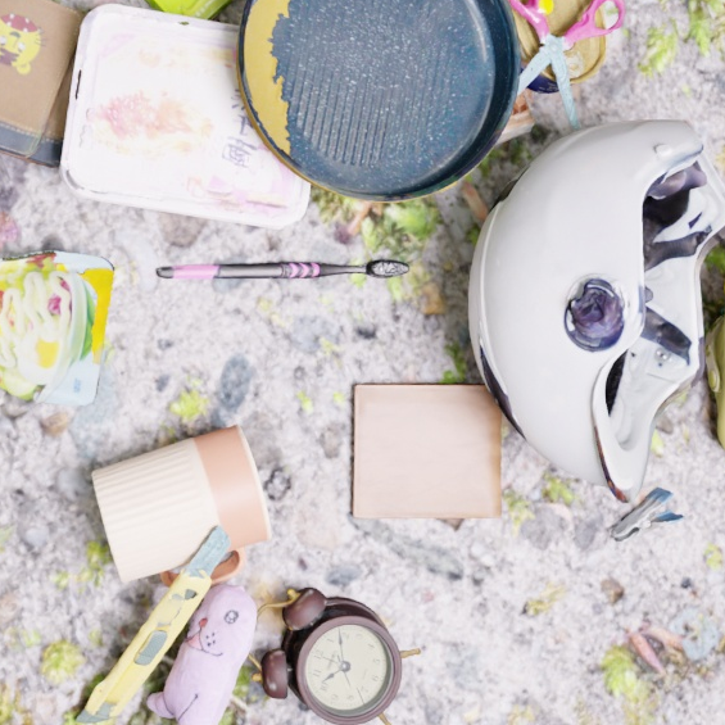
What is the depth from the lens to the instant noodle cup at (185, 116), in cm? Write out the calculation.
Edges: (61, 145), (310, 188)
True size across the line of sight ≈ 17.8 cm
Size in the image = √((310 − 61)² + (188 − 145)²) = 253 px
Focal length ≈ 1180 px
Depth = focal length × true size / size in the image = 1180 × 17.8 / 253 = 83.0 cm
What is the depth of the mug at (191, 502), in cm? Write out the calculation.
Edges: (106, 540), (263, 490)
True size across the line of sight ≈ 11.4 cm
Size in the image = √((263 − 106)² + (540 − 490)²) = 165 px
Depth = focal length × true size / size in the image = 1180 × 11.4 / 165 = 81.5 cm
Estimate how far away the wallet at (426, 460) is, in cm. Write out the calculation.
Edges: (351, 452), (501, 452)
True size across the line of sight ≈ 11.2 cm
Size in the image = 501 − 351 = 150 px
Depth = focal length × true size / size in the image = 1180 × 11.2 / 150 = 88.1 cm
